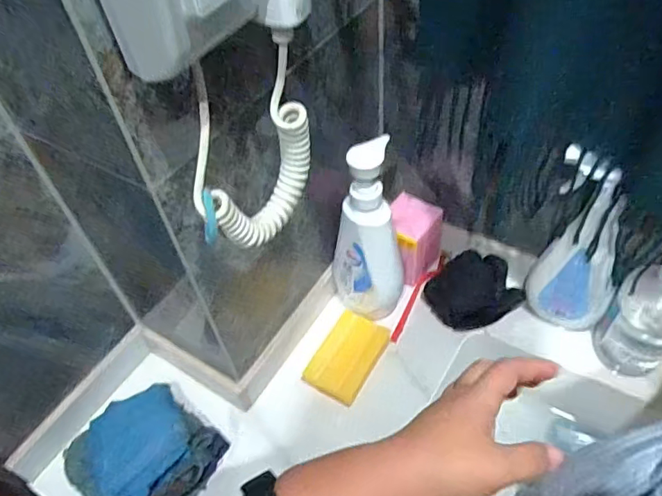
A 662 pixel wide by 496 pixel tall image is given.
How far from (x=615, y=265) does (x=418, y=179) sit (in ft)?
0.865

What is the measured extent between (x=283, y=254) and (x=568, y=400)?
1.282ft

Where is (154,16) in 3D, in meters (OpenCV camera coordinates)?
(-0.095, -0.125, 0.286)

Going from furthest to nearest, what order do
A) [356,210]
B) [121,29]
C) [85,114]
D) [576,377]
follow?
[576,377]
[356,210]
[85,114]
[121,29]

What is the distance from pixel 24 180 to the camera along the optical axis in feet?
1.574

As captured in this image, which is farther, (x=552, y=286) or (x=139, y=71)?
(x=552, y=286)

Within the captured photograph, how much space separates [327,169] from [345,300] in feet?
0.607

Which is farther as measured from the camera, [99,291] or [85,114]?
[99,291]

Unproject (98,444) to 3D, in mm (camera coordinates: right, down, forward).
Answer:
(-250, 211, 568)

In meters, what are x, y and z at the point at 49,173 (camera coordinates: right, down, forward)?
(-0.263, -0.070, 0.496)

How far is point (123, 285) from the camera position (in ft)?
2.048

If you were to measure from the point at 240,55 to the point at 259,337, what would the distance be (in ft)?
1.073

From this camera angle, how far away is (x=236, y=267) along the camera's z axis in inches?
20.57

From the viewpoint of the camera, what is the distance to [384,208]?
0.588m

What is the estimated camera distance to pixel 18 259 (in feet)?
1.671

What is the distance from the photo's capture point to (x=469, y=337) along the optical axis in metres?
0.682

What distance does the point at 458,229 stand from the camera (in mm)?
735

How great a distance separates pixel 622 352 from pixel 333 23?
0.493m

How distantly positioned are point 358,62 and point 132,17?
0.318 metres

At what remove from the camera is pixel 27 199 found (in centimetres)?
49.0

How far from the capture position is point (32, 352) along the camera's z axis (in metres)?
0.569

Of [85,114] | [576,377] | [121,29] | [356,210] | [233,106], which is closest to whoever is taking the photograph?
[121,29]
